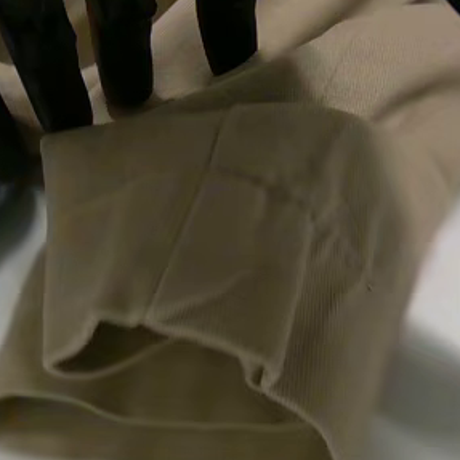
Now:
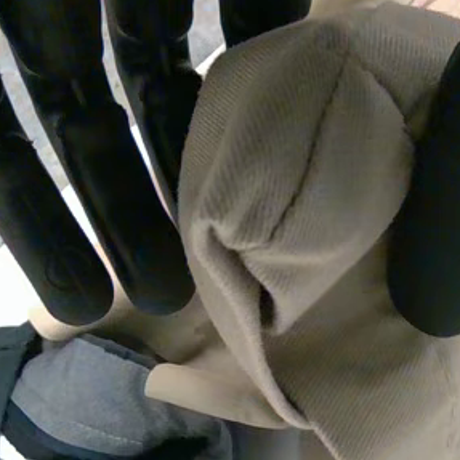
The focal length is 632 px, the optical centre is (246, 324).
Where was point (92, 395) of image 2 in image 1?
out of view
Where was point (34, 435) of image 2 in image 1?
out of view
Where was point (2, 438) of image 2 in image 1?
out of view
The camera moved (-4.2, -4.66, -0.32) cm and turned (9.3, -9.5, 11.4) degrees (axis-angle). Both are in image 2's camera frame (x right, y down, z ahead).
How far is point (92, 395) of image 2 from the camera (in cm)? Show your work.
Match in image 1: out of view, so can't triangulate
Estimated depth ≈ 24.2 cm
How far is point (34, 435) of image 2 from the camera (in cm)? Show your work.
Match in image 1: out of view, so can't triangulate
Estimated depth ≈ 25.2 cm
